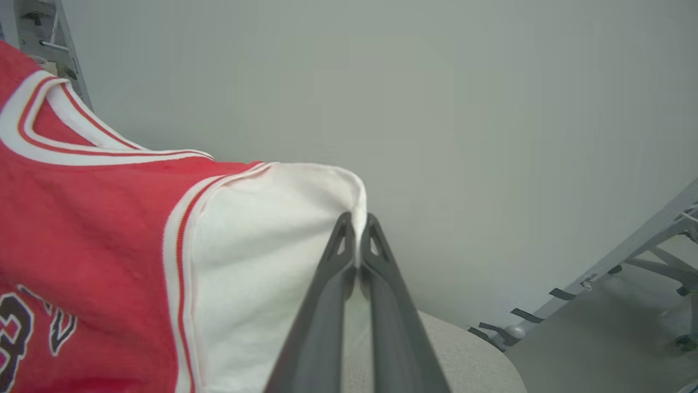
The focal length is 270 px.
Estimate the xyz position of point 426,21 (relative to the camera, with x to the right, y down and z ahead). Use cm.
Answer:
(10.4, -23.1, 34.9)

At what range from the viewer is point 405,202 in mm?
513

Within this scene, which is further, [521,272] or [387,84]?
[521,272]

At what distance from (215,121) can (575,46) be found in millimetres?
609

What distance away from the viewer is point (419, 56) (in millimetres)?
374

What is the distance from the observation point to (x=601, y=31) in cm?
29.3

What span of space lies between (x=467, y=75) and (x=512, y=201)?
22.0 centimetres

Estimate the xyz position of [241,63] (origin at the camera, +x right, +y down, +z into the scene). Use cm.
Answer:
(-18.9, -23.5, 47.0)

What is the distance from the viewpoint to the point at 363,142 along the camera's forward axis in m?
0.474

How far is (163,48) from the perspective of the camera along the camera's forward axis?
507 mm

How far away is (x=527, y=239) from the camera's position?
0.468 meters

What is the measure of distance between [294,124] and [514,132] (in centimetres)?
36.3

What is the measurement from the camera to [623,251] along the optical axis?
0.422 metres

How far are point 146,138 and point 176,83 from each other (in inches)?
8.63

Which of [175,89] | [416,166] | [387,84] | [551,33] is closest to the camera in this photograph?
[551,33]

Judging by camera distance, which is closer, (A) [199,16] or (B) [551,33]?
(B) [551,33]

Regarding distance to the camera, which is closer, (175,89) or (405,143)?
(405,143)

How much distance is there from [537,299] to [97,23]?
1078mm

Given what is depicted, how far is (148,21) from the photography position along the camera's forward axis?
487 mm

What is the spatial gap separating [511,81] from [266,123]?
413 millimetres

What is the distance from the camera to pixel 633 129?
13.09 inches

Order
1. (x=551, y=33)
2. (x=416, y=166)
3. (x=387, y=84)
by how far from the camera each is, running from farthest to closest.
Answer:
(x=416, y=166)
(x=387, y=84)
(x=551, y=33)

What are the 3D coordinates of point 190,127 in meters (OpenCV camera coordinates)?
(-0.356, -0.153, 0.596)
